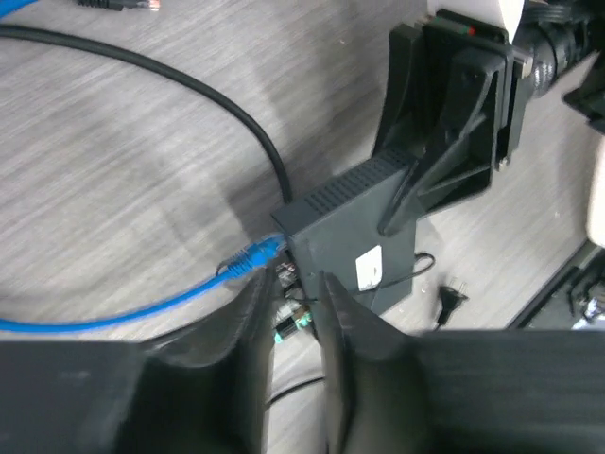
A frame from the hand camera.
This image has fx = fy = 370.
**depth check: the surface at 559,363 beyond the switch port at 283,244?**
no

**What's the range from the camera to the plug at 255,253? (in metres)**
About 0.226 metres from the camera.

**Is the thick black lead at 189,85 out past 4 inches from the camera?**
yes

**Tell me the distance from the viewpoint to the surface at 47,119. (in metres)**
Roughly 0.203 metres.

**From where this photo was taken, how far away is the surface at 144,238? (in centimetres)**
It's 24.6 centimetres away.

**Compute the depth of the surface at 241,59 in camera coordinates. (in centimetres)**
Around 24.6 centimetres.

